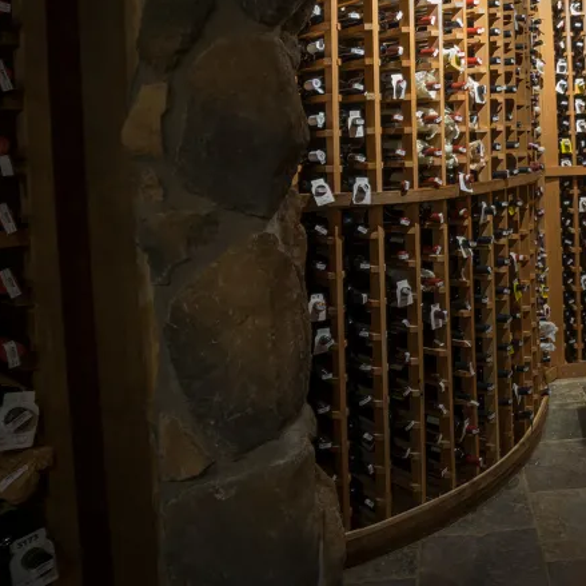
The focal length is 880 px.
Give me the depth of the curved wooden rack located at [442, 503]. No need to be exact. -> 3.1 meters
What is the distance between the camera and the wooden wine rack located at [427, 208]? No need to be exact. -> 3.2 meters
